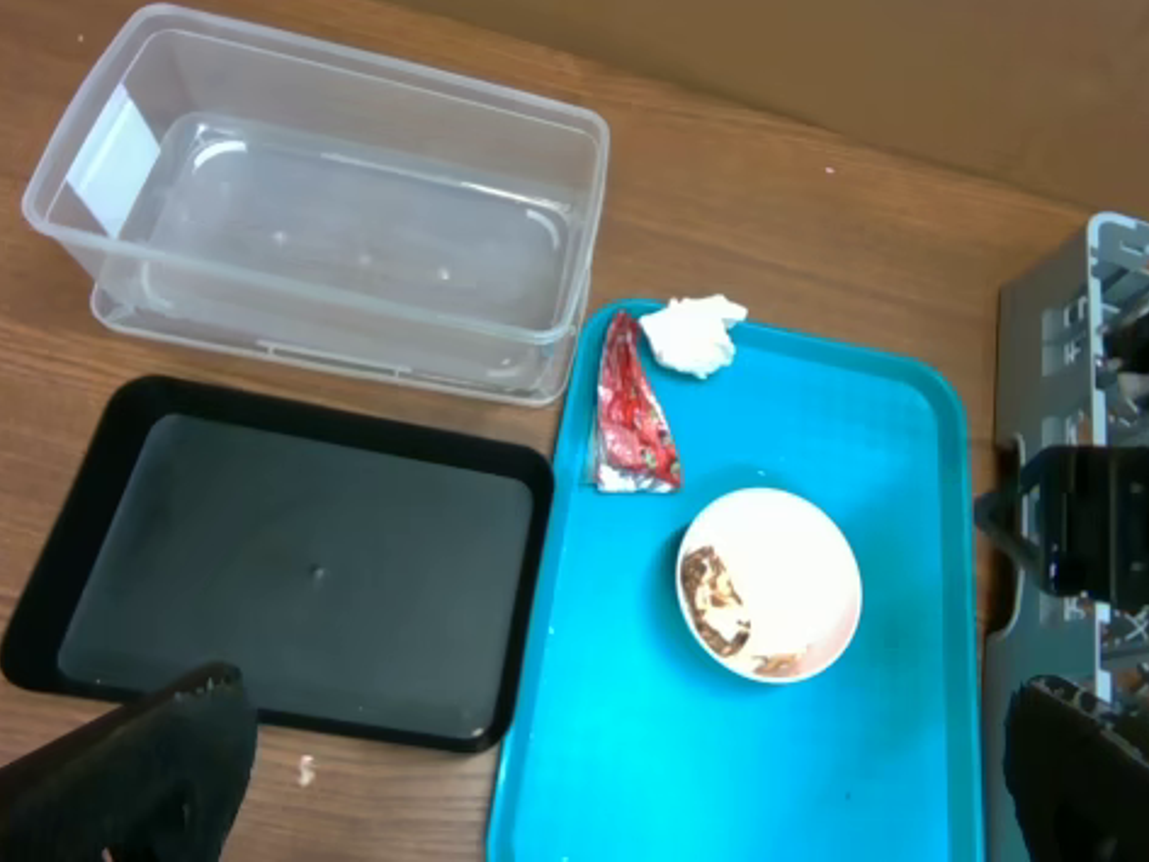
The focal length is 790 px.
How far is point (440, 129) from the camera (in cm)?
55.9
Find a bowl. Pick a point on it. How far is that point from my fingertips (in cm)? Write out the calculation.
Where the fingertips would meet: at (625, 707), depth ≈ 9.5 cm
Bowl: at (768, 586), depth ≈ 51.7 cm
Forward = object depth - fingertip depth = 51.7 - 9.5 = 42.2 cm
Right of the fingertips ≈ 8.9 cm
Down from the fingertips ≈ 7.0 cm
Distance = √(forward² + right² + down²) = √(42.2² + 8.9² + 7.0²) = 43.7 cm
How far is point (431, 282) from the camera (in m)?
0.570
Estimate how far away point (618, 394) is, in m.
0.543
